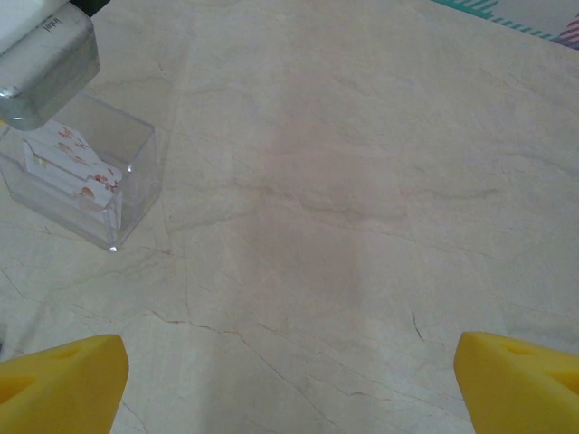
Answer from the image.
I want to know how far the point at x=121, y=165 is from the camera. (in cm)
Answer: 25.1 cm
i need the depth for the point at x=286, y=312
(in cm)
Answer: 26.8 cm
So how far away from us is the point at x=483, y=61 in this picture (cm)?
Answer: 40.3 cm
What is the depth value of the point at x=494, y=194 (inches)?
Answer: 12.9 in
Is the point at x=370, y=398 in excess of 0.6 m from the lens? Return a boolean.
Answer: False
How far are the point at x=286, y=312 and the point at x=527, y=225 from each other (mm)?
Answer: 231 mm
